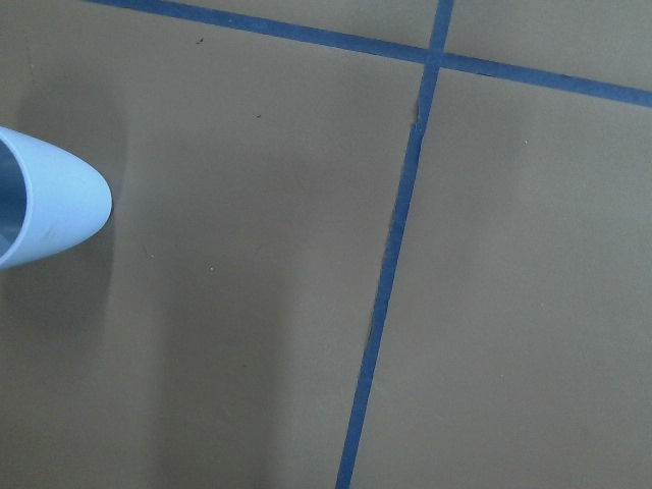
Compute the depth of the spot at column 490, row 409 in camera coordinates. Use a full sentence.
Answer:
The distance from the camera to the spot at column 490, row 409 is 33.2 cm.
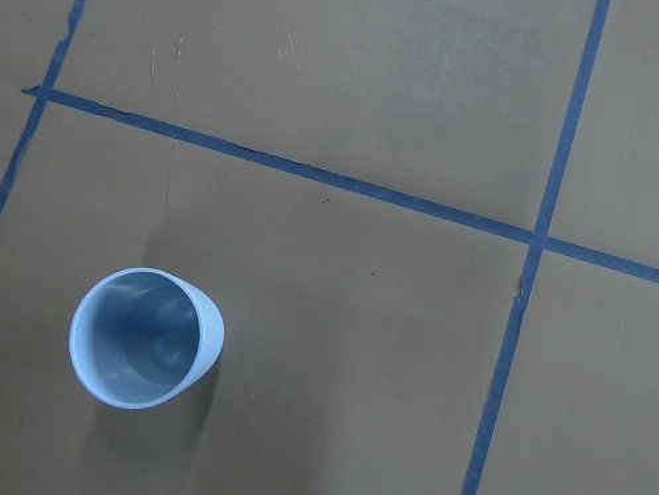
Compute the depth of the spot at column 537, row 354 in camera coordinates. Use a full sentence.
Answer:
The distance from the camera to the spot at column 537, row 354 is 44.0 cm.
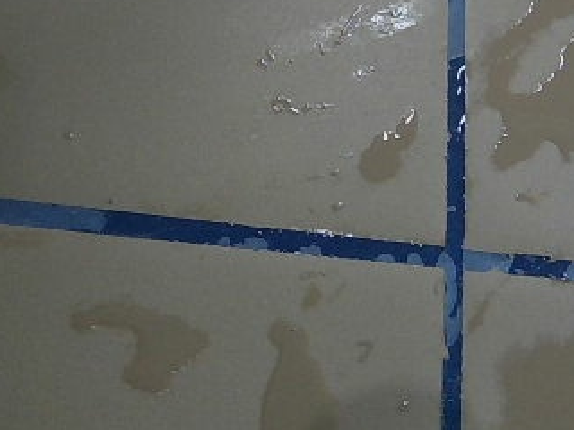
Compute the depth of the spot at column 226, row 418 in camera coordinates. Use a full sentence.
Answer:
The distance from the camera to the spot at column 226, row 418 is 35.4 cm.
